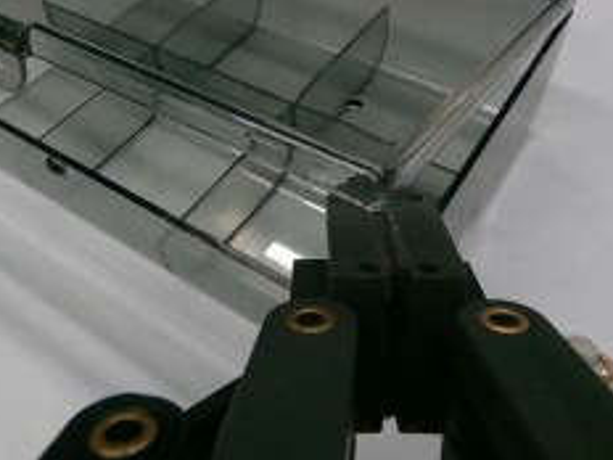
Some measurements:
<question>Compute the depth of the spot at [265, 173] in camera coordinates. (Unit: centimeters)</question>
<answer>19.2 cm</answer>
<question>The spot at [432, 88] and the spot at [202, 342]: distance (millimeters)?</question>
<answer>123 mm</answer>
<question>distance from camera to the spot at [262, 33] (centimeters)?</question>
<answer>23.8 cm</answer>
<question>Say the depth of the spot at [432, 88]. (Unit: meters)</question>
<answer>0.211 m</answer>
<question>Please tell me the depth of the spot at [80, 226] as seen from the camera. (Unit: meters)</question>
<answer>0.186 m</answer>
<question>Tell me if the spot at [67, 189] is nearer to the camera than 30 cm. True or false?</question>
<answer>true</answer>
